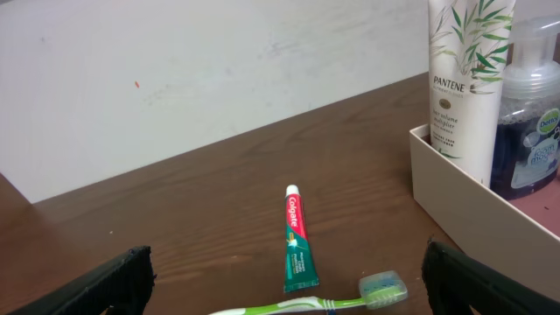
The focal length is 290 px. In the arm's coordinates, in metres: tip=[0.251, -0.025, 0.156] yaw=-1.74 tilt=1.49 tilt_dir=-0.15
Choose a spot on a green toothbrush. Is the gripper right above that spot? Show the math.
Green toothbrush: at (383, 291)
Going straight down, the gripper lands: below the image
Offset right in the image ≈ 0.046 m
Offset up in the image ≈ 0.081 m
Image right, in the arm's axes = (cos(yaw), sin(yaw)) = (cos(-1.74), sin(-1.74)) = (-0.168, -0.986)
Image up, in the arm's axes = (-sin(yaw), cos(yaw)) = (0.986, -0.168)
Move = offset right · image right + offset up · image up = 0.046 · (-0.168, -0.986) + 0.081 · (0.986, -0.168) = (0.072, -0.059) m
Goal = tip + move = (0.251, -0.025) + (0.072, -0.059) = (0.323, -0.084) m
Distance to move = √(0.072² + (-0.059)²) = 0.093 m
Lined up (within 0.02 m)? 0.093 ≥ 0.02, so no
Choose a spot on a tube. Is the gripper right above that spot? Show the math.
Tube: at (469, 22)
Going straight down, the gripper lands: below the image
Offset right in the image ≈ 0.140 m
Offset up in the image ≈ 0.150 m
Image right, in the arm's axes = (cos(yaw), sin(yaw)) = (cos(-1.74), sin(-1.74)) = (-0.168, -0.986)
Image up, in the arm's axes = (-sin(yaw), cos(yaw)) = (0.986, -0.168)
Move = offset right · image right + offset up · image up = 0.140 · (-0.168, -0.986) + 0.150 · (0.986, -0.168) = (0.124, -0.163) m
Goal = tip + move = (0.251, -0.025) + (0.124, -0.163) = (0.375, -0.188) m
Distance to move = √(0.124² + (-0.163)²) = 0.205 m
Lined up (within 0.02 m)? 0.205 ≥ 0.02, so no
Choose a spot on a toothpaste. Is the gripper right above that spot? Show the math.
Toothpaste: at (302, 278)
Going straight down, the gripper lands: below the image
Offset right in the image ≈ -0.023 m
Offset up in the image ≈ 0.112 m
Image right, in the arm's axes = (cos(yaw), sin(yaw)) = (cos(-1.74), sin(-1.74)) = (-0.168, -0.986)
Image up, in the arm's axes = (-sin(yaw), cos(yaw)) = (0.986, -0.168)
Move = offset right · image right + offset up · image up = -0.023 · (-0.168, -0.986) + 0.112 · (0.986, -0.168) = (0.114, 0.004) m
Goal = tip + move = (0.251, -0.025) + (0.114, 0.004) = (0.365, -0.021) m
Distance to move = √(0.114² + 0.004²) = 0.114 m
Lined up (within 0.02 m)? 0.114 ≥ 0.02, so no
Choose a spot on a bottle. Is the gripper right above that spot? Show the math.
Bottle: at (526, 149)
Going straight down, the gripper lands: below the image
Offset right in the image ≈ 0.200 m
Offset up in the image ≈ 0.156 m
Image right, in the arm's axes = (cos(yaw), sin(yaw)) = (cos(-1.74), sin(-1.74)) = (-0.168, -0.986)
Image up, in the arm's axes = (-sin(yaw), cos(yaw)) = (0.986, -0.168)
Move = offset right · image right + offset up · image up = 0.200 · (-0.168, -0.986) + 0.156 · (0.986, -0.168) = (0.120, -0.223) m
Goal = tip + move = (0.251, -0.025) + (0.120, -0.223) = (0.371, -0.248) m
Distance to move = √(0.120² + (-0.223)²) = 0.253 m
Lined up (within 0.02 m)? 0.253 ≥ 0.02, so no
